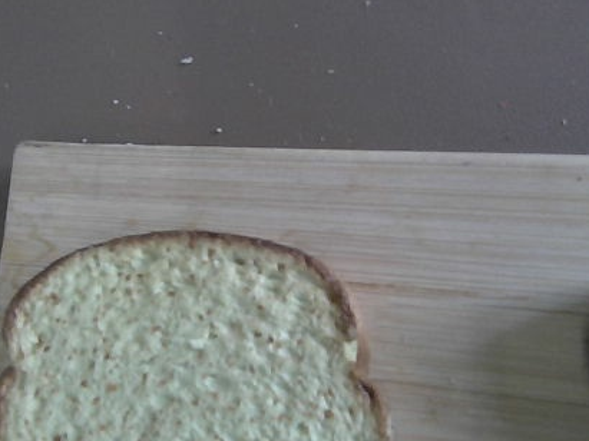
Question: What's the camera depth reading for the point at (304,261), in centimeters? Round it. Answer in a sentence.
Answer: Looking through the camera, the point at (304,261) is about 17 cm away.

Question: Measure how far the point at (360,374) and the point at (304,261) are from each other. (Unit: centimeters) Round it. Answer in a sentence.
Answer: The point at (360,374) and the point at (304,261) are 3 cm apart.

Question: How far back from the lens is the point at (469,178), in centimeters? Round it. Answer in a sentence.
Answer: Measured from the camera, the point at (469,178) is 18 cm away.

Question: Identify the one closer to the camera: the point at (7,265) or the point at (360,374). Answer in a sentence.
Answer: Of the point at (7,265) and the point at (360,374), the camera is closer to the point at (360,374).

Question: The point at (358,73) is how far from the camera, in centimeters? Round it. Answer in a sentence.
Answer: The scene depth at the point at (358,73) is 21 cm.

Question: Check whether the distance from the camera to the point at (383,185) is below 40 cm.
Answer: yes

